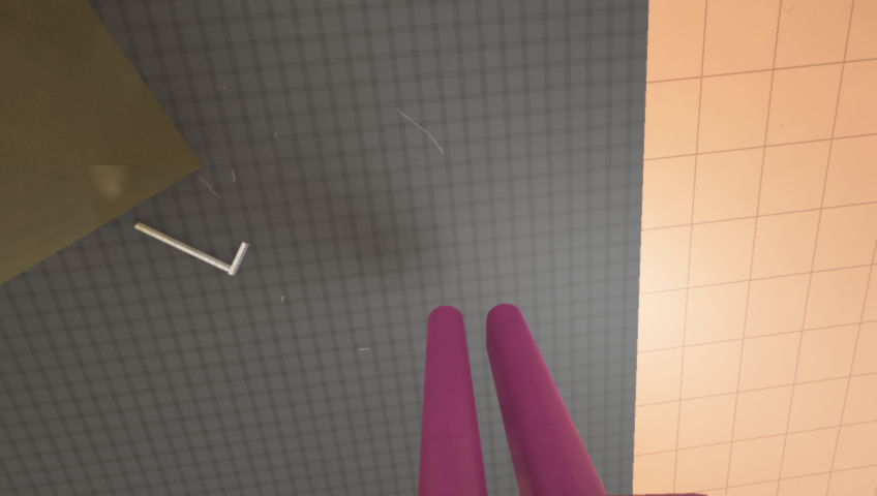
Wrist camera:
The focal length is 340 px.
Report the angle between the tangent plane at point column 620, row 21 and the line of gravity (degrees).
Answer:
90°
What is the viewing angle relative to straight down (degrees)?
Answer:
14°
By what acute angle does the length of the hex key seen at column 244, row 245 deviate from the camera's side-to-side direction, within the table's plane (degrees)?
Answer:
30°
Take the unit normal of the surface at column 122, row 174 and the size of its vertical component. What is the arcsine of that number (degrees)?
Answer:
0°
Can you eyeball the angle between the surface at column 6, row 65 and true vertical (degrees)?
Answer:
0°
